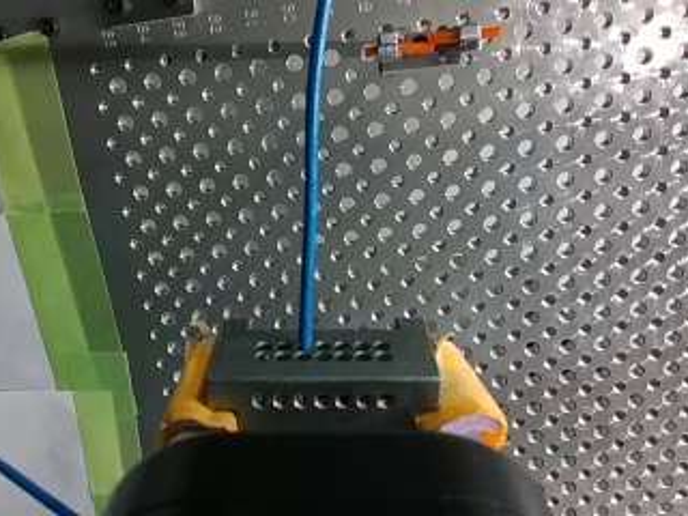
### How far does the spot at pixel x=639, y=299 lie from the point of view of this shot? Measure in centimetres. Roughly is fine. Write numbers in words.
Thirty-nine centimetres.

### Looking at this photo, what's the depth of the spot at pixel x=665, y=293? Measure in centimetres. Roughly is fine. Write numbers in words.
Thirty-eight centimetres.

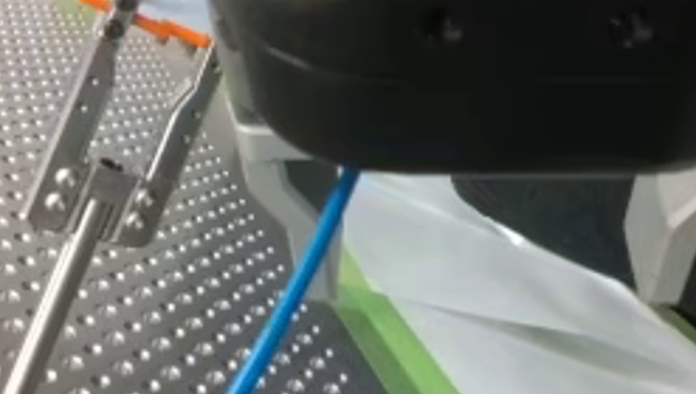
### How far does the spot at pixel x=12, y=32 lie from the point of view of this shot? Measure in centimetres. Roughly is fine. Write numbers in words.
Sixty-six centimetres.

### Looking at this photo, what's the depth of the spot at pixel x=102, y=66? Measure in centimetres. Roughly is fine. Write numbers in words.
Twenty centimetres.

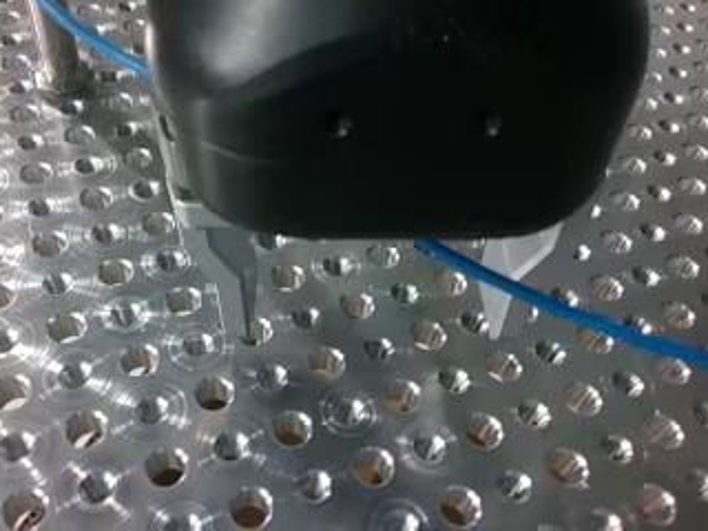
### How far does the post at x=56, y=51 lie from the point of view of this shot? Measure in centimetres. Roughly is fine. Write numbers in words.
Twenty-one centimetres.

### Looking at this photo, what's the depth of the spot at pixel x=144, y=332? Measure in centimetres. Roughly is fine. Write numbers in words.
Sixteen centimetres.

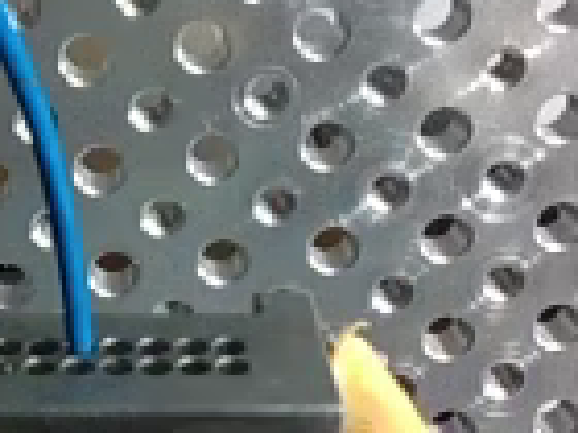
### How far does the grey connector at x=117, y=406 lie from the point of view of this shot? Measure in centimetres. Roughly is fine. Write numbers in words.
Eleven centimetres.

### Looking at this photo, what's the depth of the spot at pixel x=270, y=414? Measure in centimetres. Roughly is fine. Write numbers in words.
Eleven centimetres.

